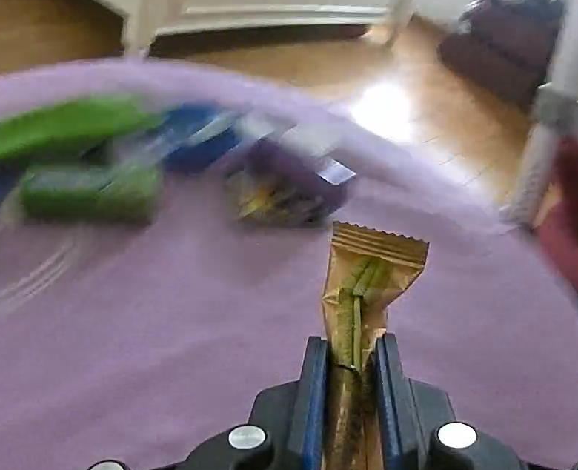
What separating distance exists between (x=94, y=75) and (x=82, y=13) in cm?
201.7

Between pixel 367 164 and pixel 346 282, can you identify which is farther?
pixel 367 164

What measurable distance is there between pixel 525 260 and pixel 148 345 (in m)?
0.255

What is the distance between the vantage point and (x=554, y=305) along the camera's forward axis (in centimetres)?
26.7

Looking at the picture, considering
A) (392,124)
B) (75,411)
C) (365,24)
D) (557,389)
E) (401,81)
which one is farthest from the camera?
(365,24)

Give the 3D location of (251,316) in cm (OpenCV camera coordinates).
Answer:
(-1.9, 3.9, 22.0)

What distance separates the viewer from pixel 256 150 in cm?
28.7

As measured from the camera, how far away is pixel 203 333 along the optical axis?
8.09 inches

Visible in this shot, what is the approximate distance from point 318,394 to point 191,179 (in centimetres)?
21.6

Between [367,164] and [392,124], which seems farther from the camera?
[392,124]

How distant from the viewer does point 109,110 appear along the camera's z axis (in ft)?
0.886

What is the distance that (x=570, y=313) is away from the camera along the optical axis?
264 mm

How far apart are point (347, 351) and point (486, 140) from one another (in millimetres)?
2104

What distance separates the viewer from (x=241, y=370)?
0.642ft

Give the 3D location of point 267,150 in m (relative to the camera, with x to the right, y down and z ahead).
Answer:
(-0.014, -0.052, 0.282)

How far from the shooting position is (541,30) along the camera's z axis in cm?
223.0

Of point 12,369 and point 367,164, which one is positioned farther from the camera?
point 367,164

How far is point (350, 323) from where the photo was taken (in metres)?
0.118

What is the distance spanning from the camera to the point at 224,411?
0.179 m

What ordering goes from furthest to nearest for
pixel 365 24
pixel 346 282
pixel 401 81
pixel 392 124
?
pixel 365 24 > pixel 401 81 > pixel 392 124 > pixel 346 282

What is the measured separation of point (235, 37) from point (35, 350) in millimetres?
2112

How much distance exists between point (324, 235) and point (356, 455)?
19.0cm

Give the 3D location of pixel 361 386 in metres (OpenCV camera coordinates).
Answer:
(0.017, 0.036, 0.105)
